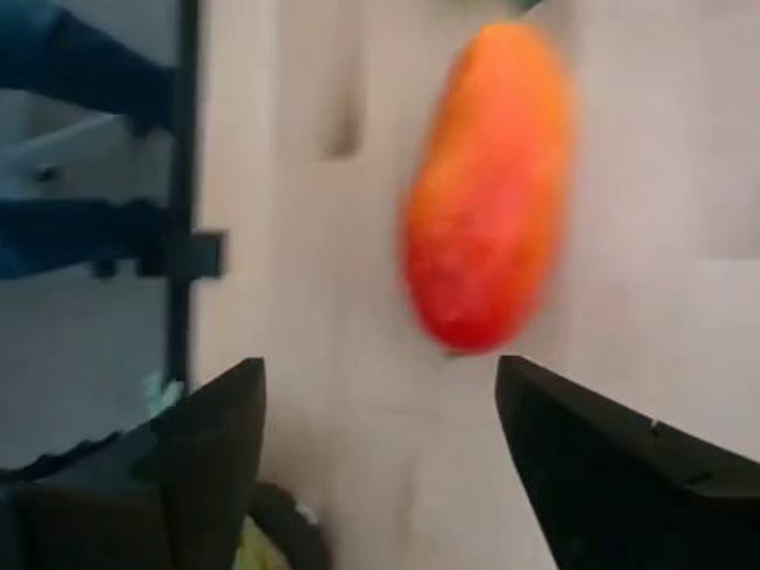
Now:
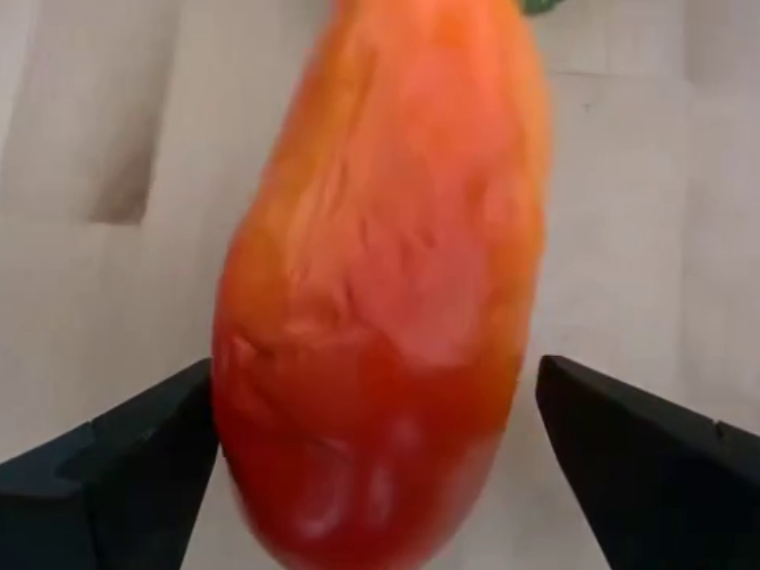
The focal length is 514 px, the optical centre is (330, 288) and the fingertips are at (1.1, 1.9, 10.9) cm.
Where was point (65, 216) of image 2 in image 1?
[313, 158]
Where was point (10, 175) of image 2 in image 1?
[280, 134]
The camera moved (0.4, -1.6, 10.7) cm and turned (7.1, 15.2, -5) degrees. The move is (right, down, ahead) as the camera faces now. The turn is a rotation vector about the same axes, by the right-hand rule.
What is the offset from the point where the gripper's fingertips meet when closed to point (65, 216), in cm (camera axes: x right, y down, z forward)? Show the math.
In image 1: (313, 158)
Lens distortion: small
Corrected for the turn = (313, 158) rotated by (-7.1, -15.2, 5) degrees = (183, 213)
Shift in x = 183 − 65 = 118 px
Pixels from centre = 183 − 330 = -147 px
Depth = (focal length × move right − pixels from centre × move ahead) ÷ shift = (514 × 0.4 − (-147) × 10.7) ÷ 118 = (205.6 − (-1572.9)) ÷ 118 = 1778.5 ÷ 118 = 15.1 cm
Right of the camera = (x − centre x) × depth ÷ focal length = (65 − 330) × 15.1 ÷ 514 = -7.8 cm
Down from the camera = (y − centre y) × depth ÷ focal length = (216 − 288) × 15.1 ÷ 514 = -2.1 cm
Offset = (right, down, depth) − fingertips = (-7.8, -2.1, 15.1) − (1.1, 1.9, 10.9) = (-8.9, -4.0, 4.2) cm
Between the fingers? no
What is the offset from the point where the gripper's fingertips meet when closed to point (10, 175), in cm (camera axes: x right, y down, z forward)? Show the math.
In image 1: (280, 134)
Lens distortion: small
Corrected for the turn = (280, 134) rotated by (-7.1, -15.2, 5) degrees = (151, 185)
Shift in x = 151 − 10 = 141 px
Pixels from centre = 151 − 330 = -179 px
Depth = (focal length × move right − pixels from centre × move ahead) ÷ shift = (514 × 0.4 − (-179) × 10.7) ÷ 141 = (205.6 − (-1915.3)) ÷ 141 = 2120.9 ÷ 141 = 15.0 cm
Right of the camera = (x − centre x) × depth ÷ focal length = (10 − 330) × 15.0 ÷ 514 = -9.3 cm
Down from the camera = (y − centre y) × depth ÷ focal length = (175 − 288) × 15.0 ÷ 514 = -3.3 cm
Offset = (right, down, depth) − fingertips = (-9.3, -3.3, 15.0) − (1.1, 1.9, 10.9) = (-10.4, -5.2, 4.1) cm
Between the fingers? no
